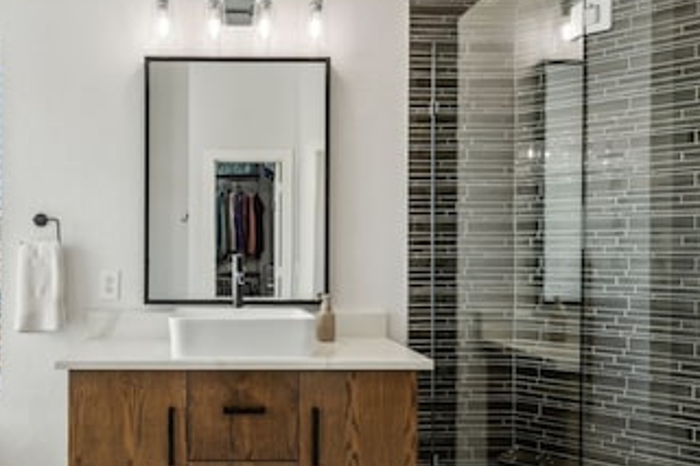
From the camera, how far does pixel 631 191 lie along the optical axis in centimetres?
220

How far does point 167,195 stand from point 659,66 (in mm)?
1691

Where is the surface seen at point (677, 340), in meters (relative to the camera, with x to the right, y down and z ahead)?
(0.92, 0.32, 2.19)

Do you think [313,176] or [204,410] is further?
[313,176]

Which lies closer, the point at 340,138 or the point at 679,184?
the point at 679,184

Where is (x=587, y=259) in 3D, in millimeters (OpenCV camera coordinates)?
(678, 82, 2183)

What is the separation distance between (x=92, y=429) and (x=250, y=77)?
1476mm

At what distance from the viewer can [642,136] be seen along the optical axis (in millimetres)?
2217

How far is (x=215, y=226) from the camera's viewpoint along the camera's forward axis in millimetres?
2654

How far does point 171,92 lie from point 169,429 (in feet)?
4.36

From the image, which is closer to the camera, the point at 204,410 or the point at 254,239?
the point at 204,410

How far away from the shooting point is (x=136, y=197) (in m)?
2.63

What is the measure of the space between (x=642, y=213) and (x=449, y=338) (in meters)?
0.92

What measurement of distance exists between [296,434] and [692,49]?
1617mm

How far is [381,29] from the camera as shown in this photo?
285 cm

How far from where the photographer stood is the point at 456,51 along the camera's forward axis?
112 inches

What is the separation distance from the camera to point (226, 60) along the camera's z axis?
2688mm

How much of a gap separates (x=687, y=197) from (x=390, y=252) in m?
1.04

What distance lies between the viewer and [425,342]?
2.84m

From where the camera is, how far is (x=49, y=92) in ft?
8.46

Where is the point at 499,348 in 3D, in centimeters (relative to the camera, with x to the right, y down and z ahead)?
(51, 42, 256)
